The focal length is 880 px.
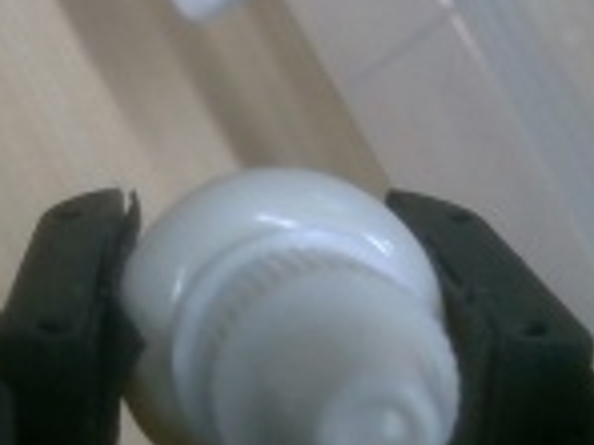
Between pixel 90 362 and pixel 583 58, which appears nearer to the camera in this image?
pixel 90 362

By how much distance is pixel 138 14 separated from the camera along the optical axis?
0.789 feet

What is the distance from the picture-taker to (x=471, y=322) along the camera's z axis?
0.082m

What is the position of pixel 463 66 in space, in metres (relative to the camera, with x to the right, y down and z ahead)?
(0.047, -0.046, 0.262)

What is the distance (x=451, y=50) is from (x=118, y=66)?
0.097 m

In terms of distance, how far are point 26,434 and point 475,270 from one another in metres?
0.045

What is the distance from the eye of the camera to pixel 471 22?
0.164 m

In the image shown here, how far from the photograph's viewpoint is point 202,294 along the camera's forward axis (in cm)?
7.9

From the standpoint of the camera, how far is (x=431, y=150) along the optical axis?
0.259 metres

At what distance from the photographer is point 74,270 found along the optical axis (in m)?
0.083

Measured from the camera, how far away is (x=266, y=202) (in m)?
0.086

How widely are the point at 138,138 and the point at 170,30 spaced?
0.032 m

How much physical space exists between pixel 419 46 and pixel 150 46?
78mm

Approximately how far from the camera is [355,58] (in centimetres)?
25.5

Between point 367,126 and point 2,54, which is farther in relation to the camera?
point 367,126

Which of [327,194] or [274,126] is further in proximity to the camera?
[274,126]

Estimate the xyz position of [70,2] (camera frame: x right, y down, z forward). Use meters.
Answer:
(-0.063, -0.062, 0.236)

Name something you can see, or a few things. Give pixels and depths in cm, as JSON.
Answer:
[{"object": "white bottle", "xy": [278, 322], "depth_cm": 7.3}]
